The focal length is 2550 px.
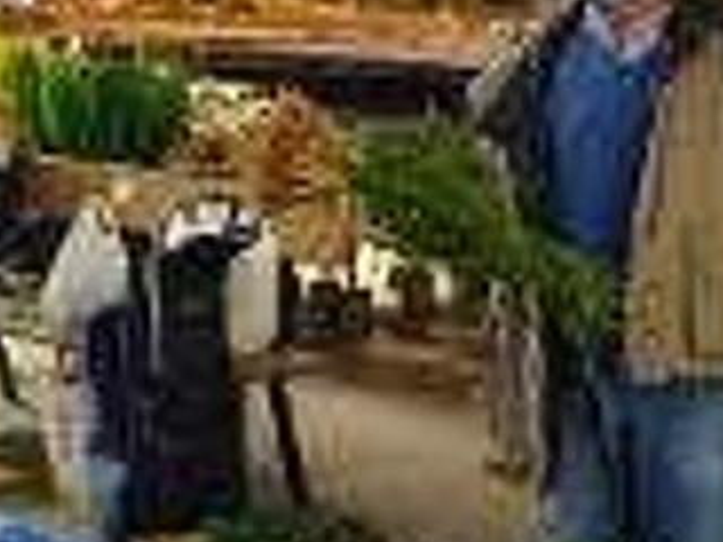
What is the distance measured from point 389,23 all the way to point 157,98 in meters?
4.84

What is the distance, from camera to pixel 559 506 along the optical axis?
5.44 metres

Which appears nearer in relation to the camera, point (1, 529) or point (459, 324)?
point (1, 529)

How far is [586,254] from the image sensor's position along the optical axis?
5.16m

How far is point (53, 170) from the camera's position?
8357 mm

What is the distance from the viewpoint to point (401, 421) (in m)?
8.76

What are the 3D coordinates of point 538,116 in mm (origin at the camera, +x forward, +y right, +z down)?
(5219, 360, -315)

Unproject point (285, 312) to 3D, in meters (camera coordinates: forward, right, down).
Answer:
(7.52, -0.22, 0.12)

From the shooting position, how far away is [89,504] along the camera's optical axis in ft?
22.5

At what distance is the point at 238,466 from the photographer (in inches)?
276

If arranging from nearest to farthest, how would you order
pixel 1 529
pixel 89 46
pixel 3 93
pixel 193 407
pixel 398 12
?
pixel 1 529 → pixel 193 407 → pixel 3 93 → pixel 89 46 → pixel 398 12

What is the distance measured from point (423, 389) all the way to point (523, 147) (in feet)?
13.2

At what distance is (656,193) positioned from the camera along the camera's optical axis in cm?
501

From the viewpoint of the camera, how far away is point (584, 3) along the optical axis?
202 inches

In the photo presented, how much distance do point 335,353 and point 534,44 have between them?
3.61 m

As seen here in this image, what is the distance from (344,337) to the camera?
895 cm

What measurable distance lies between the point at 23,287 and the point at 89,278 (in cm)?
182

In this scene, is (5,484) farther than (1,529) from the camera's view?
Yes

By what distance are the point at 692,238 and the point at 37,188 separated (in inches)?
155

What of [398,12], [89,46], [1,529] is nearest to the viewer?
[1,529]

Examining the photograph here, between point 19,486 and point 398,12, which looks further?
point 398,12

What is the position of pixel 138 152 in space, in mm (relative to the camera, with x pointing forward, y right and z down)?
(8077, -707, -377)

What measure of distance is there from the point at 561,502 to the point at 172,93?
308cm
